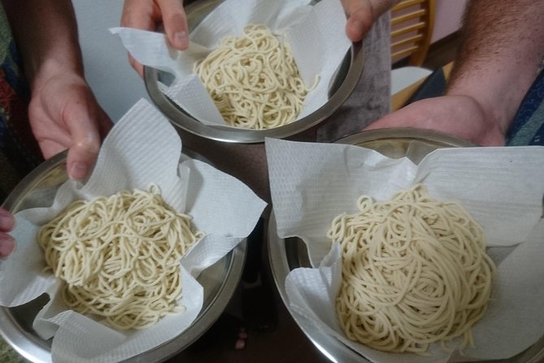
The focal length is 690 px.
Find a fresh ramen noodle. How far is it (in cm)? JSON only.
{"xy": [411, 272], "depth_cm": 54.8}
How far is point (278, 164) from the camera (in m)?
0.53
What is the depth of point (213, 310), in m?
0.52
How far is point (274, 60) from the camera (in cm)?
70.5
